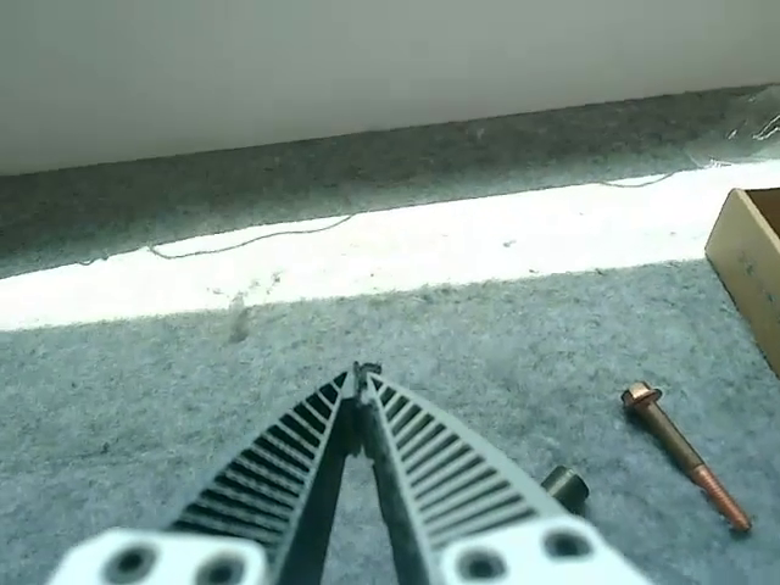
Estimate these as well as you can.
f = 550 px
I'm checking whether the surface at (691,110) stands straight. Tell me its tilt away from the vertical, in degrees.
90°
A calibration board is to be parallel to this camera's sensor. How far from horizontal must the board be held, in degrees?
44°
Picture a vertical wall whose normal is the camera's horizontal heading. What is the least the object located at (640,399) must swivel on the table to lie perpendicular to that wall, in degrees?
24°
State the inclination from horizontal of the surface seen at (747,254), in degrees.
89°
